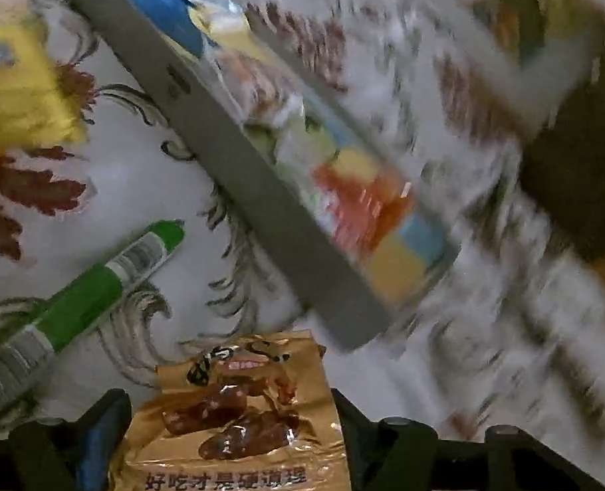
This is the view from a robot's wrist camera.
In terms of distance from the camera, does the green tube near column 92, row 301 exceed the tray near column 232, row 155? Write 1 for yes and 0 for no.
0
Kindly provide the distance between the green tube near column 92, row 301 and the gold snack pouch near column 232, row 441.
Estimated: 85 millimeters.
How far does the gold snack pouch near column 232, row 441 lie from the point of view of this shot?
It's 117 millimeters away.
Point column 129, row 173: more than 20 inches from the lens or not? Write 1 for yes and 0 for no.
0
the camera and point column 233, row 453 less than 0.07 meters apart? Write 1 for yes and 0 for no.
0
